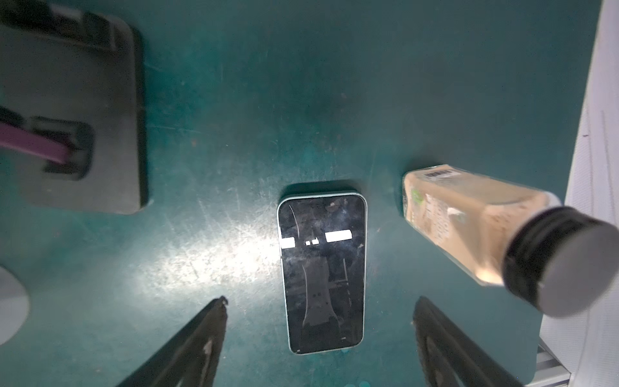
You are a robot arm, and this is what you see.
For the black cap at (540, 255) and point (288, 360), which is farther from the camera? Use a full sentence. Of the two, the black cap at (540, 255) and point (288, 360), the farther is point (288, 360).
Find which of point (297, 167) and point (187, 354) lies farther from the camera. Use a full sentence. Looking at point (297, 167) and point (187, 354), the one further back is point (297, 167).
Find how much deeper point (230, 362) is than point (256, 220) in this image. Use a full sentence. From the camera, point (230, 362) is more distant than point (256, 220) by 3.0 centimetres.
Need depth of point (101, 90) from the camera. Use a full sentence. Point (101, 90) has a depth from the camera of 13.1 centimetres.
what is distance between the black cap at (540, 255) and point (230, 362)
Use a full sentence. The estimated distance from point (230, 362) to the black cap at (540, 255) is 24.4 centimetres.
